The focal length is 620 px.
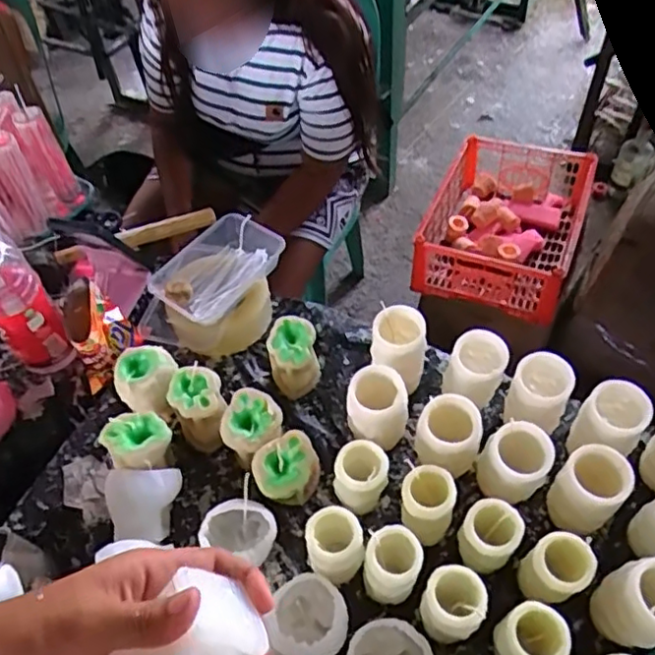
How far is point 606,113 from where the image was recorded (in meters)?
2.011

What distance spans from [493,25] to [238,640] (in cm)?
223.2

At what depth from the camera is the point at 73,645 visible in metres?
0.309

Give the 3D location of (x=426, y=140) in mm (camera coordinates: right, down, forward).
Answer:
(350, -663, 2190)

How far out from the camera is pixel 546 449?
595 millimetres

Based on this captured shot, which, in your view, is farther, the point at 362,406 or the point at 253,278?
the point at 253,278

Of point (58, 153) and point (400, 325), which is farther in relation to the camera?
point (58, 153)

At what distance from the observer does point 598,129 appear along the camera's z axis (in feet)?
6.644

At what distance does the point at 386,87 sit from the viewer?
1.712 meters

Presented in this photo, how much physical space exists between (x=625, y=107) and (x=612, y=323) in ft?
3.475

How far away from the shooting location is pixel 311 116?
108.7cm

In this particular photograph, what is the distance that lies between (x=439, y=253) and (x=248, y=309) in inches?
24.40

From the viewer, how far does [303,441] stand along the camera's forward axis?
0.650 metres

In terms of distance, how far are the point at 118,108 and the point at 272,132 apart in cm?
138.9

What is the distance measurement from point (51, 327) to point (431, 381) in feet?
1.560

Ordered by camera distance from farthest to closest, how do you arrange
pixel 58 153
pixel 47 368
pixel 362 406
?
pixel 58 153, pixel 47 368, pixel 362 406

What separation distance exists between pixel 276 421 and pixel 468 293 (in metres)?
0.772

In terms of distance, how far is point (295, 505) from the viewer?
0.687 meters

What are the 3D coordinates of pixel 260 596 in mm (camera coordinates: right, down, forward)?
(-39, 154, 355)

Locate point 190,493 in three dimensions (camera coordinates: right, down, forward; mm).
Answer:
(-156, 188, 703)

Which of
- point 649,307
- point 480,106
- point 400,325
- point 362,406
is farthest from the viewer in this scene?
point 480,106

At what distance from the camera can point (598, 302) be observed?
1.311 meters

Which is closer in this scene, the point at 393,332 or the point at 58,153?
the point at 393,332
